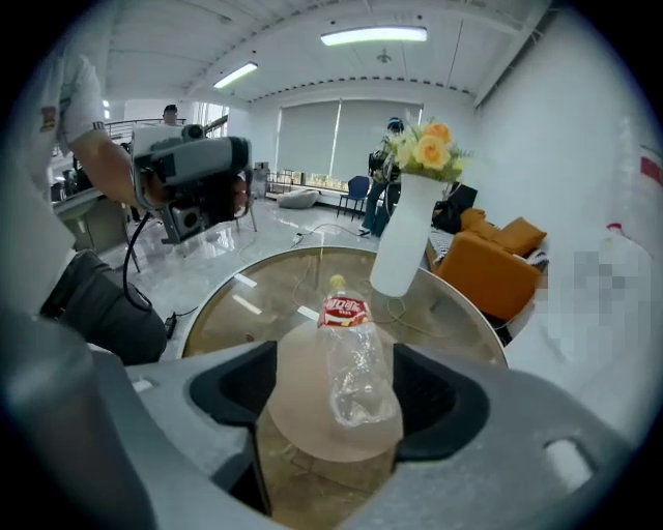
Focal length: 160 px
Ranking the spot at (313, 204) and the spot at (197, 221) by depth, the farther comes out as the spot at (313, 204).
Of the spot at (316, 214) and the spot at (290, 221), the lower depth value goes to the spot at (290, 221).
The spot at (423, 181) sits 0.22 metres from the camera.
The range from the camera to the spot at (289, 158) is 3.71 metres.
Along the camera's viewing axis, the spot at (330, 164) is 3.38 metres out.
Taking depth into account, the spot at (289, 158) and the spot at (313, 204) are 1.69 metres apart.
